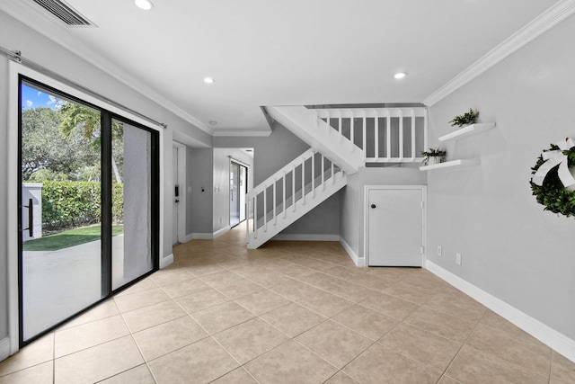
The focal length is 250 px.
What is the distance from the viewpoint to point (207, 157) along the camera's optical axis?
223 inches

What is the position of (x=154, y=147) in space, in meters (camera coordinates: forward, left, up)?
(3.54, 1.89, 0.64)

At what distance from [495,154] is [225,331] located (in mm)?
2946

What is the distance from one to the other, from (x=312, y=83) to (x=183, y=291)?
285 cm

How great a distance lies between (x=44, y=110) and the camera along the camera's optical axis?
6.81ft

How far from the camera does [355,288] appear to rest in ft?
9.70

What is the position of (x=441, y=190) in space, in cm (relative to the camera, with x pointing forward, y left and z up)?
(329, -204, 2)

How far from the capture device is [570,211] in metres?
1.56

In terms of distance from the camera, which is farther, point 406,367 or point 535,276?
point 535,276

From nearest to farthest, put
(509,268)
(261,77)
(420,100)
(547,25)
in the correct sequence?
1. (547,25)
2. (509,268)
3. (261,77)
4. (420,100)

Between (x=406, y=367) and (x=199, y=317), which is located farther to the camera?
(x=199, y=317)

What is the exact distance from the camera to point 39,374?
5.13ft

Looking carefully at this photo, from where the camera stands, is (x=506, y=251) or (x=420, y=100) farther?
(x=420, y=100)

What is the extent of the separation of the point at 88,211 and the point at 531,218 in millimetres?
4009

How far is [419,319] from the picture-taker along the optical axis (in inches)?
88.4

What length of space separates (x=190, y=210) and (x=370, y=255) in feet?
13.0

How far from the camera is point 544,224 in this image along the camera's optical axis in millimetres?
1928

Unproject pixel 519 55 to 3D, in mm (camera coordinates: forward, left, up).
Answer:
(2135, -1994, 1173)

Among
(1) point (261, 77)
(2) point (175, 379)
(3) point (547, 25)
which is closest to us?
(2) point (175, 379)

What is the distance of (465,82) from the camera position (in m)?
2.79

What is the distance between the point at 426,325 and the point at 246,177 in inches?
344

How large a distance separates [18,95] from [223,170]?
4.73 meters

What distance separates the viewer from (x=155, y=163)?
3.54 meters
